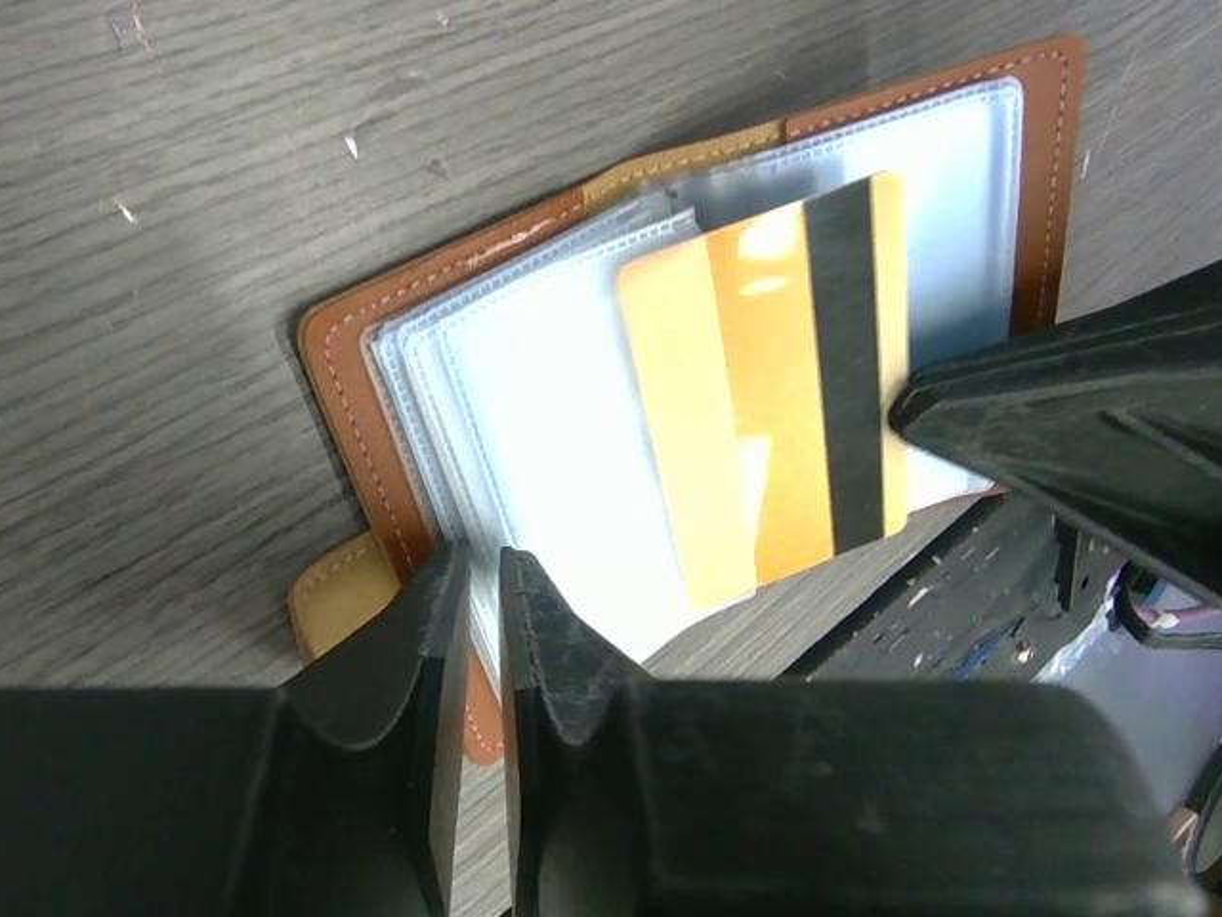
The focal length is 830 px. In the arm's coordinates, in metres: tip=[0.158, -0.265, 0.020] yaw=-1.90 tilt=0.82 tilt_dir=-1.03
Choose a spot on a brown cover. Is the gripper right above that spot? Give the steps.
Brown cover: pixel (1043, 65)
Going straight down, the gripper lands at: (450, 546)
Offset right in the image ≈ 0.099 m
Offset up in the image ≈ 0.088 m
Image right, in the arm's axes = (cos(yaw), sin(yaw)) = (cos(-1.90), sin(-1.90)) = (-0.323, -0.946)
Image up, in the arm's axes = (-sin(yaw), cos(yaw)) = (0.946, -0.323)
Move = offset right * image right + offset up * image up = 0.099 * (-0.323, -0.946) + 0.088 * (0.946, -0.323) = (0.051, -0.122) m
New position = tip + move = (0.158, -0.265) + (0.051, -0.122) = (0.209, -0.387) m
Distance to move = sqrt(0.051^2 + (-0.122)^2) = 0.132 m
Lined up (within 0.02 m)? 0.132 >= 0.02, so no
